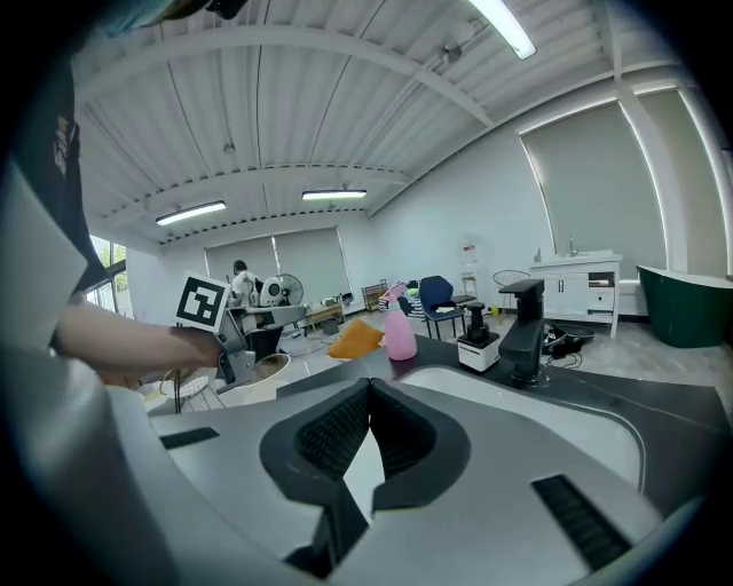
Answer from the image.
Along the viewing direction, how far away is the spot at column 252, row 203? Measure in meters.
2.851 m.
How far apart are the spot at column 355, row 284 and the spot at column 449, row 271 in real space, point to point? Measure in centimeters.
263.1 cm.
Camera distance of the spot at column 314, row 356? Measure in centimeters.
250.5 cm.
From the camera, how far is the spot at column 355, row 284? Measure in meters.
4.917 m.
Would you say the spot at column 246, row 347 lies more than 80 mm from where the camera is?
Yes.
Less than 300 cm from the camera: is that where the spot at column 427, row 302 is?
Yes.
